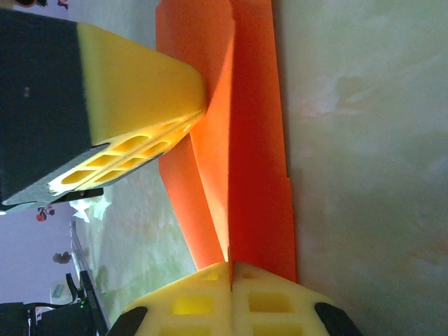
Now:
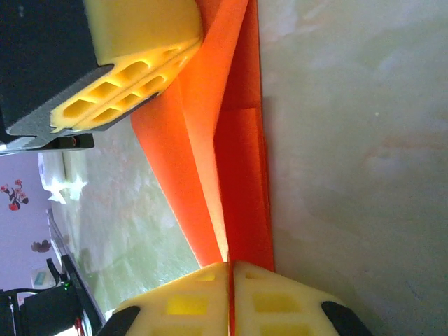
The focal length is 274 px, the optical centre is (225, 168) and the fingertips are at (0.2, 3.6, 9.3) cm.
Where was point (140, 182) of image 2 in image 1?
[164, 220]
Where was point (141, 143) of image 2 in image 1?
[165, 184]
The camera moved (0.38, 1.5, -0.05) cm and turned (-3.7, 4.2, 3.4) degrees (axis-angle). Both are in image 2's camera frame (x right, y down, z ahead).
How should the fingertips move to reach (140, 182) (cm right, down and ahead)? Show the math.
Same point in image 1: (164, 220)
Lens distortion: small
Corrected for the turn = (164, 220) rotated by (3.7, -4.2, -3.4) degrees = (146, 207)
Parallax in y = 207 − 182 = 25 px
Pixels from centre = 207 − 168 = 39 px
Depth = (focal length × move down − pixels from centre × move ahead) / parallax = (274 × 1.5 − 39 × (-0.05)) / 25 = (411 − (-1.95)) / 25 = 412.95 / 25 = 16.5 cm
Right of the camera = (x − centre x) × depth / focal length = (140 − 225) × 16.5 / 274 = -5.1 cm
Down from the camera = (y − centre y) × depth / focal length = (182 − 168) × 16.5 / 274 = 0.8 cm
Offset = (right, down, depth) − fingertips = (-5.1, 0.8, 16.5) − (0.2, 3.6, 9.3) = (-5.3, -2.8, 7.2) cm
If I closed now, would that point be between the fingertips? no
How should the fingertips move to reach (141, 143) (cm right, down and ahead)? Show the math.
Same point in image 1: (165, 184)
Lens distortion: small
Corrected for the turn = (165, 184) rotated by (3.7, -4.2, -3.4) degrees = (144, 171)
Parallax in y = 171 − 143 = 28 px
Pixels from centre = 171 − 168 = 3 px
Depth = (focal length × move down − pixels from centre × move ahead) / parallax = (274 × 1.5 − 3 × (-0.05)) / 28 = (411 − (-0.15)) / 28 = 411.15 / 28 = 14.7 cm
Right of the camera = (x − centre x) × depth / focal length = (141 − 225) × 14.7 / 274 = -4.5 cm
Down from the camera = (y − centre y) × depth / focal length = (143 − 168) × 14.7 / 274 = -1.3 cm
Offset = (right, down, depth) − fingertips = (-4.5, -1.3, 14.7) − (0.2, 3.6, 9.3) = (-4.7, -4.9, 5.4) cm
If I closed now, would that point be between the fingertips? no
